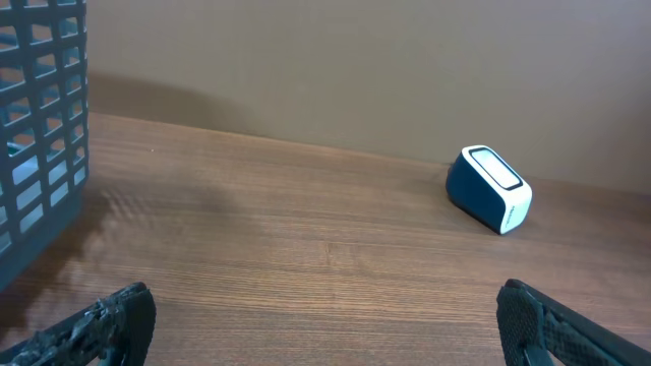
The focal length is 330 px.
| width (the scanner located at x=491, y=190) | 0.130 metres. |
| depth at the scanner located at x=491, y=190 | 0.467 metres. |
